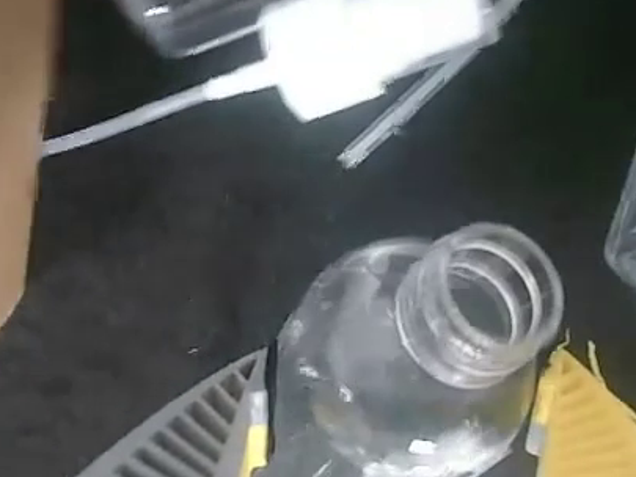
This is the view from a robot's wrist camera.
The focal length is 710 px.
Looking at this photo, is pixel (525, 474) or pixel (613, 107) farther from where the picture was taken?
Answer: pixel (525, 474)
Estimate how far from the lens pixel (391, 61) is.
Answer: approx. 139mm
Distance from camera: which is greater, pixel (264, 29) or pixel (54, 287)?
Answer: pixel (54, 287)
